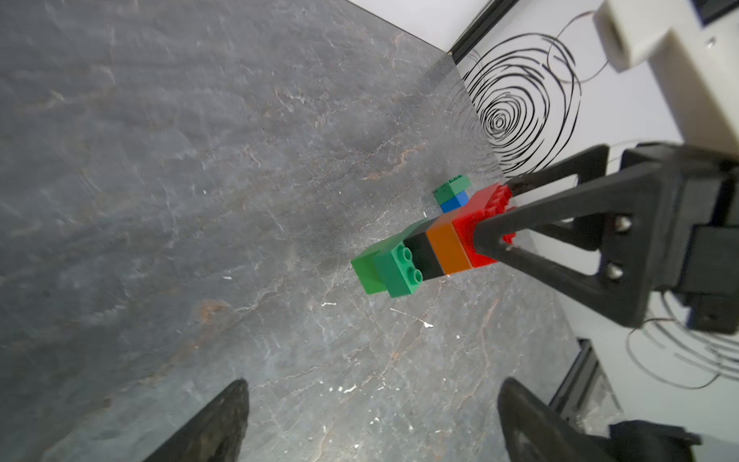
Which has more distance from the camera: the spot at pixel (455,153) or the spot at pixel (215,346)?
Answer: The spot at pixel (455,153).
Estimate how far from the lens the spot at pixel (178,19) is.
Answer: Roughly 27.6 cm.
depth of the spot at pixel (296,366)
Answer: Roughly 22.5 cm.
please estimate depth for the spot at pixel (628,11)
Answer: Roughly 11.7 cm.
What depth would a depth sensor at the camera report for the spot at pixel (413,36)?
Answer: Roughly 60.5 cm.
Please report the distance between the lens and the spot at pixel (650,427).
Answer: Roughly 30.1 cm.
